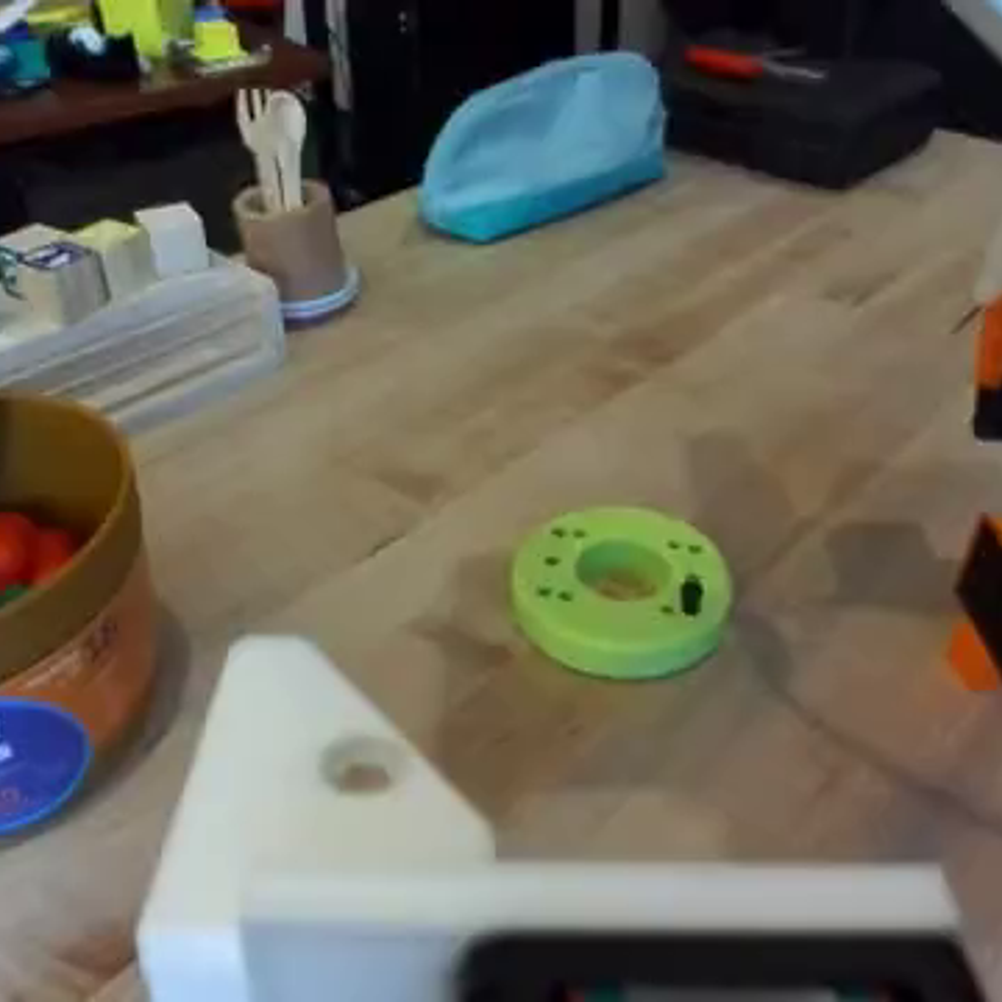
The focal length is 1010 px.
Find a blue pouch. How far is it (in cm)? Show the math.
Position in the image: (546, 143)
Edge pixels: (515, 79), (564, 212)
Span in the image = sqrt((564 - 515)^2 + (212 - 79)^2) = 142 px
Real span ≈ 9.7 cm
Depth = focal length * real span / span in the image = 1010 * 9.7 / 142 = 69.0 cm
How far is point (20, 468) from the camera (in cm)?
38.6
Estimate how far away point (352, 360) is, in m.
0.59
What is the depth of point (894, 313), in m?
0.63
